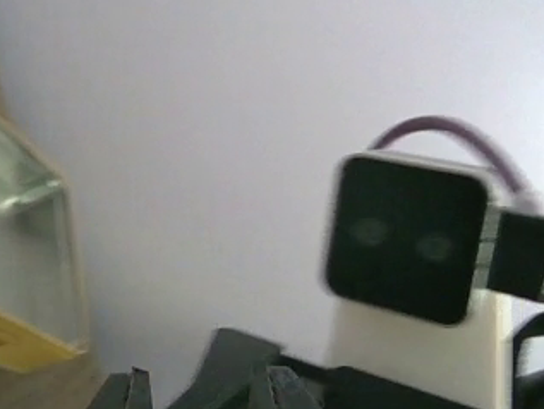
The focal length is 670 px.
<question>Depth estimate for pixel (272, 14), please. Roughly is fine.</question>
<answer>~0.73 m</answer>
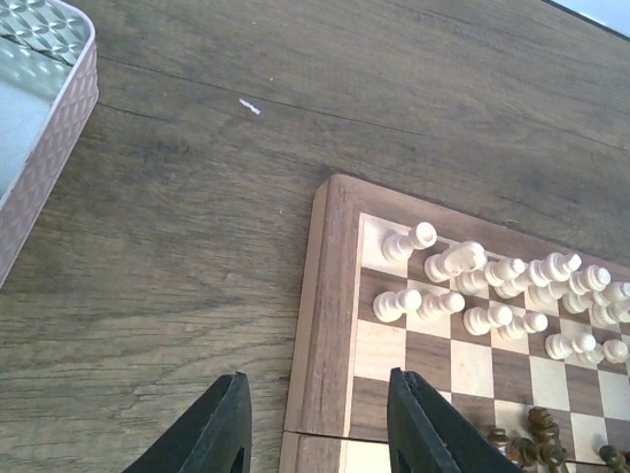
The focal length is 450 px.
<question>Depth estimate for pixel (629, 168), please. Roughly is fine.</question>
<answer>~0.44 m</answer>
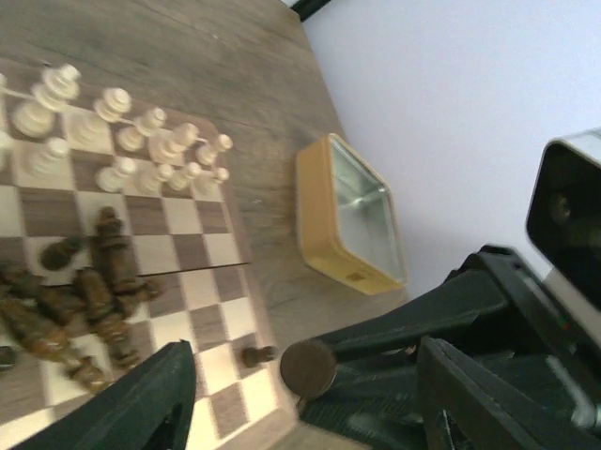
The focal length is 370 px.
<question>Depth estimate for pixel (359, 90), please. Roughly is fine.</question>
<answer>~0.74 m</answer>
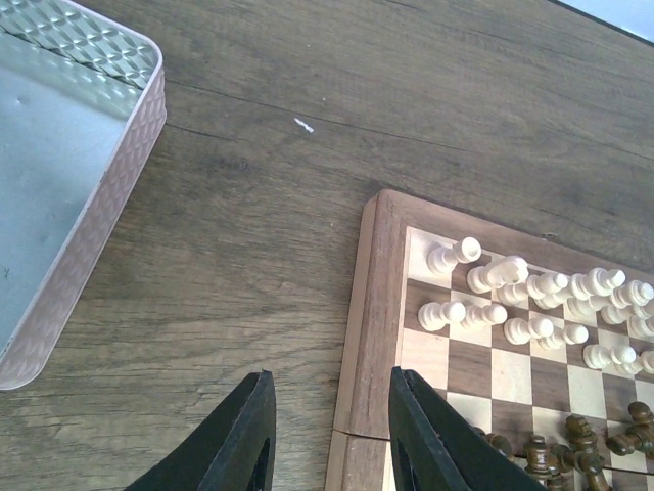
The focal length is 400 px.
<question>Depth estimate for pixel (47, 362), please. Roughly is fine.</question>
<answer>~0.19 m</answer>
